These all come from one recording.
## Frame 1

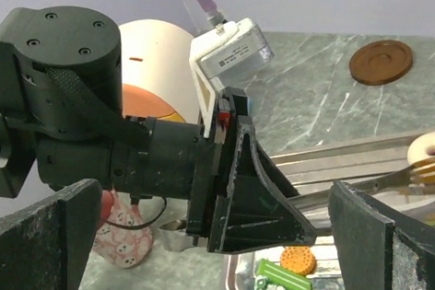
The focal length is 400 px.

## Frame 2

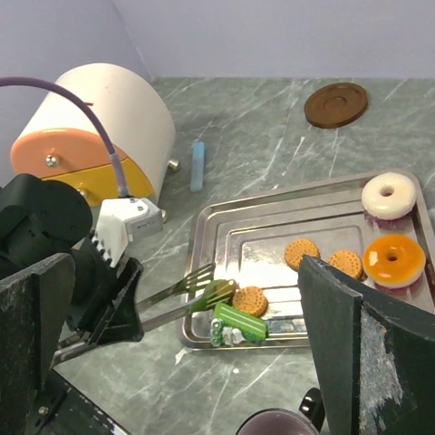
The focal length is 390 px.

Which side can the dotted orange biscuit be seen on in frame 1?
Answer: right
